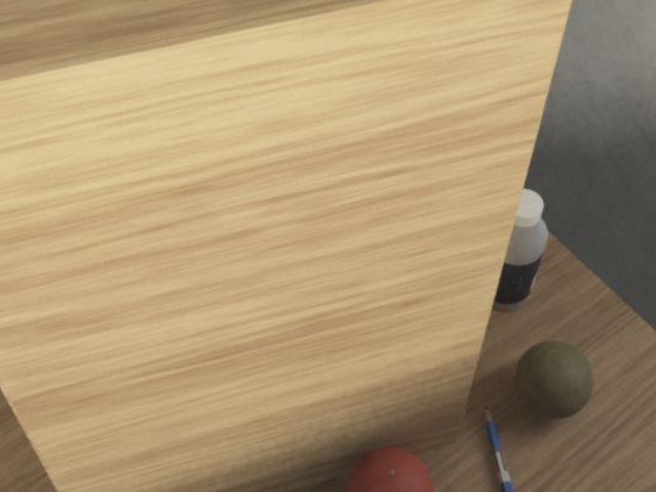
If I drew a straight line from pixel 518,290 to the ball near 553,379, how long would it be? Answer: 4.1 in.
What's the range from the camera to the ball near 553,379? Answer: 34.5 in.
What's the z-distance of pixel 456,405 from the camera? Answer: 33.3 in.
